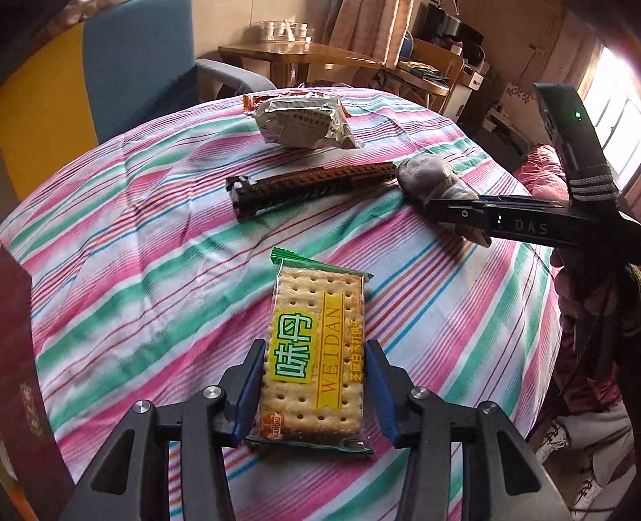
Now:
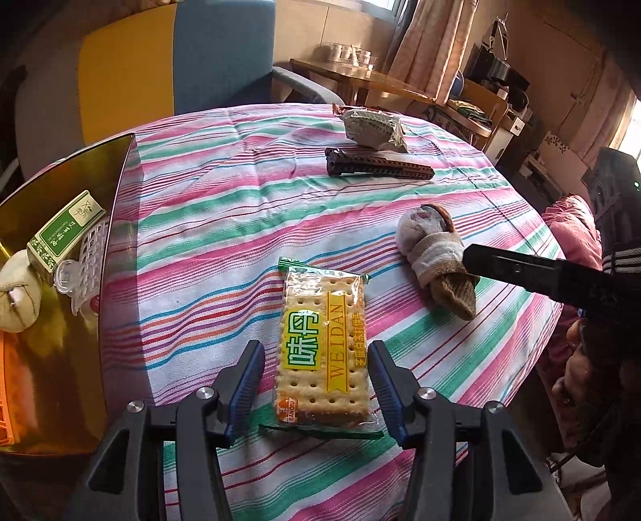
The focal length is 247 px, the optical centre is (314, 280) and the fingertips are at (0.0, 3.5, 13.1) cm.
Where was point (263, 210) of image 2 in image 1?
[144, 326]
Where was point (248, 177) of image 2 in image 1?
[126, 262]
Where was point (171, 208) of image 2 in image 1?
[56, 337]
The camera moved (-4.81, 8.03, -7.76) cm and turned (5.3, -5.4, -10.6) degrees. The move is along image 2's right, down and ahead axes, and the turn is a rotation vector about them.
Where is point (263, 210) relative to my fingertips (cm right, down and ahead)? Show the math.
Match in image 1: (144, 326)
Lens distortion: large, but it has little effect on this depth
Corrected for the turn = (144, 326) rotated by (-5.3, 5.4, 10.6) degrees = (167, 318)
Parallax in y = 318 − 210 = 108 px
Pixels from centre = 318 − 280 = 38 px
Depth = (focal length × move down − pixels from centre × move ahead) ÷ parallax = (247 × 8.03 − 38 × (-7.76)) ÷ 108 = (1983.41 − (-294.88)) ÷ 108 = 2278.29 ÷ 108 = 21.1 cm
Right of the camera ≈ -4.6 cm
Down from the camera ≈ -6.3 cm
Offset = (right, down, depth) − fingertips = (-4.6, -6.3, 21.1) − (0.0, 3.5, 13.1) = (-4.6, -9.8, 8.0) cm
If I closed now, would that point be between the fingertips? no
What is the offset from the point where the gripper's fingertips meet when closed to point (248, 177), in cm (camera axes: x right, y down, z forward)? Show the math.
Match in image 1: (126, 262)
Lens distortion: too large to triangulate
Estimated depth ≈ 22.6 cm
Right of the camera ≈ -6.7 cm
Down from the camera ≈ -10.3 cm
Offset = (right, down, depth) − fingertips = (-6.7, -10.3, 22.6) − (0.0, 3.5, 13.1) = (-6.7, -13.8, 9.5) cm
If I closed now, would that point be between the fingertips? no
